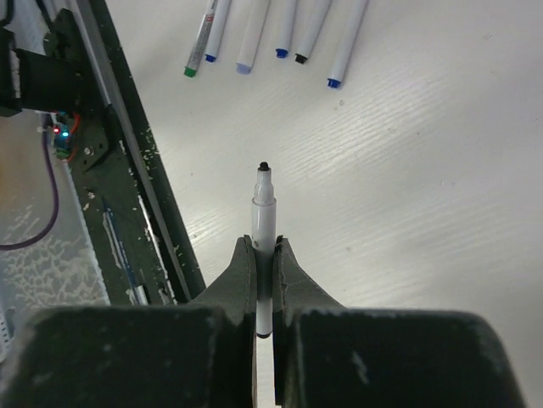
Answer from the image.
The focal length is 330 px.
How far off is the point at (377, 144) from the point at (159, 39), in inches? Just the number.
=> 9.8
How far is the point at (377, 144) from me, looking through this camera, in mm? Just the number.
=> 223
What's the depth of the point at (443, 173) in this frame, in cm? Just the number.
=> 20.4
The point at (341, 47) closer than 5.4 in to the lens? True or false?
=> False
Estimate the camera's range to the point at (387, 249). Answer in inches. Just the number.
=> 8.9
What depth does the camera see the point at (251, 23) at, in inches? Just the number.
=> 10.3
